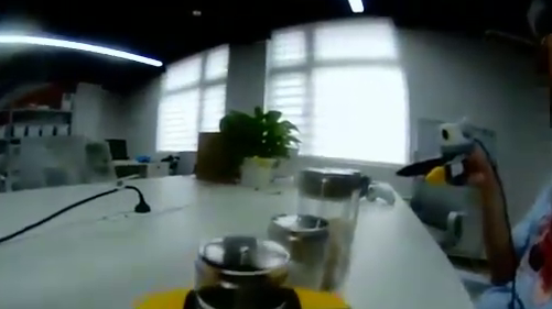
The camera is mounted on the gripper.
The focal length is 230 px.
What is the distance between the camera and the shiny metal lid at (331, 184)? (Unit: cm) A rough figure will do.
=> about 20 centimeters
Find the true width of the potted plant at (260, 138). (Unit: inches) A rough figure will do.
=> about 13 inches
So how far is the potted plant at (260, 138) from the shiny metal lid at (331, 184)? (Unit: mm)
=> about 847 millimeters
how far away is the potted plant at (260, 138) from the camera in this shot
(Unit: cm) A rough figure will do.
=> about 102 centimeters
